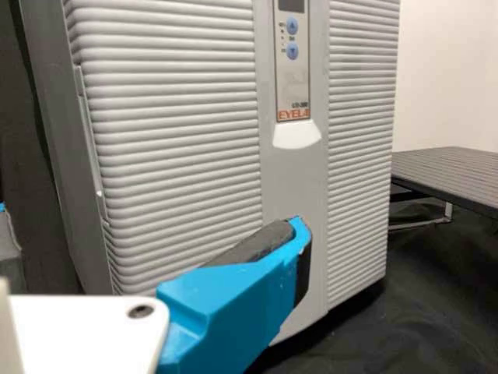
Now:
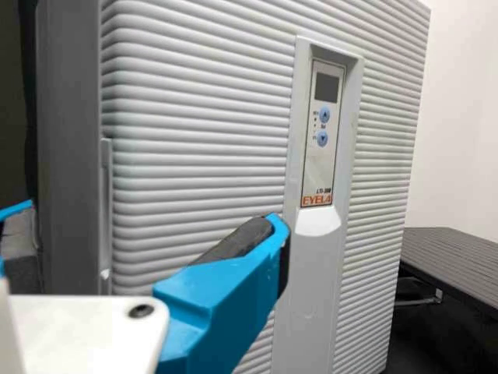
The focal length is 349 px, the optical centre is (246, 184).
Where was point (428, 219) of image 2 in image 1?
[436, 142]
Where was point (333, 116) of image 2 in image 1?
[301, 27]
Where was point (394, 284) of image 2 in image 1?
[386, 195]
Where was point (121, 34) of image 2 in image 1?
out of view
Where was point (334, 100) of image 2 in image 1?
[301, 10]
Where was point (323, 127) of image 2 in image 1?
[292, 39]
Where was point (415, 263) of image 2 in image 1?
[414, 178]
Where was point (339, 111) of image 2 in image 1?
[308, 20]
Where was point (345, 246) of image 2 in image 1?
[328, 159]
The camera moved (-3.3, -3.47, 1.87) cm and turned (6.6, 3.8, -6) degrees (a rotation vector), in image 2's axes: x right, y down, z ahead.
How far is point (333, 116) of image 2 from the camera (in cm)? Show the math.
Same point in image 1: (301, 27)
Lens distortion: small
Corrected for the turn = (301, 27) rotated by (-6.6, -3.8, 6) degrees = (289, 79)
Shift in x = 289 - 333 = -44 px
Pixels from centre = 289 - 246 = 43 px
Depth = (focal length * move right - pixels from centre * move ahead) / shift = (349 * (-3.3) - 43 * 1.87) / (-44) = (-1151.7 - 80.41) / (-44) = -1232.11 / (-44) = 28.0 cm
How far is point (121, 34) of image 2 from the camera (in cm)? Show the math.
Same point in image 1: out of view, so can't triangulate
Depth by eye: about 18.6 cm
